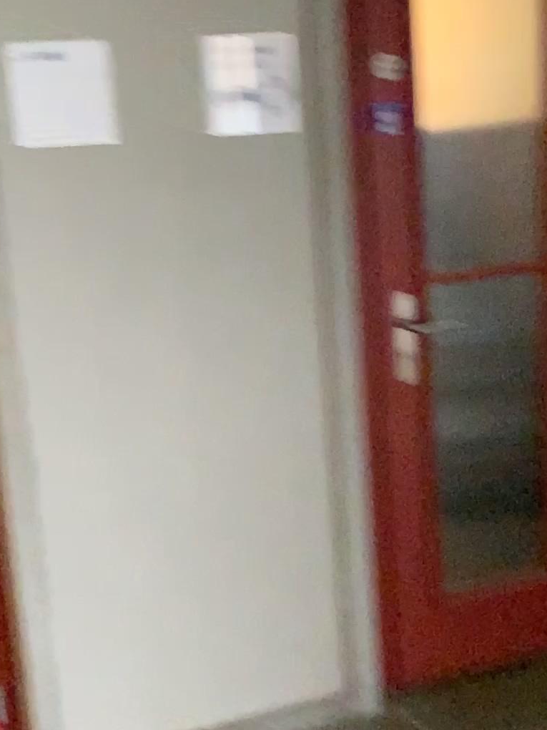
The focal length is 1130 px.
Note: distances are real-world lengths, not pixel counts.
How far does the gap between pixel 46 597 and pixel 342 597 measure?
764 millimetres

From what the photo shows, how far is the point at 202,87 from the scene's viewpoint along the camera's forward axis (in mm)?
2578

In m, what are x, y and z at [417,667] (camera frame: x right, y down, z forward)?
(0.39, 0.82, 3.08)

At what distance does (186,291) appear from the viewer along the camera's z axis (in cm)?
264

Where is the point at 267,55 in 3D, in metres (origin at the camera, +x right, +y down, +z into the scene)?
(-0.01, -0.71, 2.62)

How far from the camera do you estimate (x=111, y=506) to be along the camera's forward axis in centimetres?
265

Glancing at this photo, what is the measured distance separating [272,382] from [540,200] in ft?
3.97

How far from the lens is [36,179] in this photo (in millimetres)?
2471

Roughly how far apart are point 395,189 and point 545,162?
82cm

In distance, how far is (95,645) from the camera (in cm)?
269

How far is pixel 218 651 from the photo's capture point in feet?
9.23

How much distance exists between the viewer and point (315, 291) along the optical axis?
9.01 ft

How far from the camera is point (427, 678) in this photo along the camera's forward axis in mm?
3080

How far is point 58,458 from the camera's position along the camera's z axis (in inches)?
102

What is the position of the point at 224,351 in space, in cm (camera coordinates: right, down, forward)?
(-12, -3, 269)
